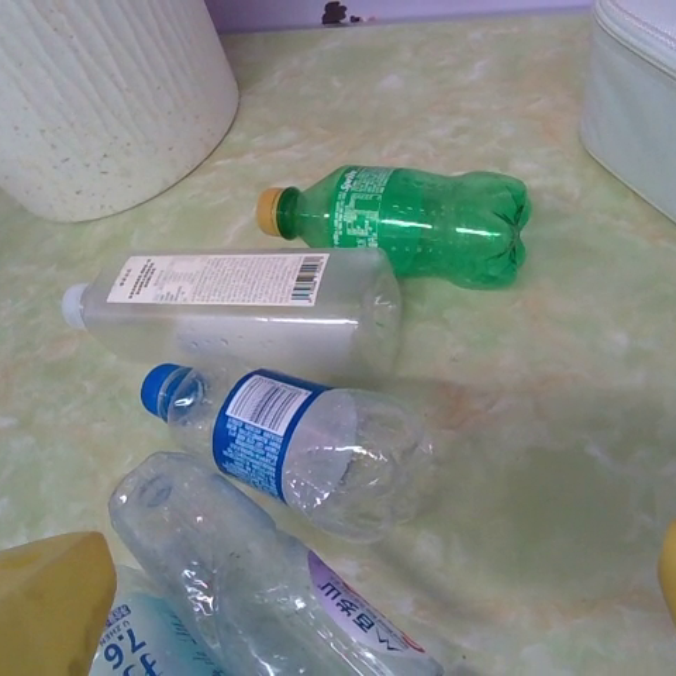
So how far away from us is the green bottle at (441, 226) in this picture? 27.9 cm
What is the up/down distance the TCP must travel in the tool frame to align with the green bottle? 0.7 cm up
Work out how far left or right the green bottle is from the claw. 3.2 cm right
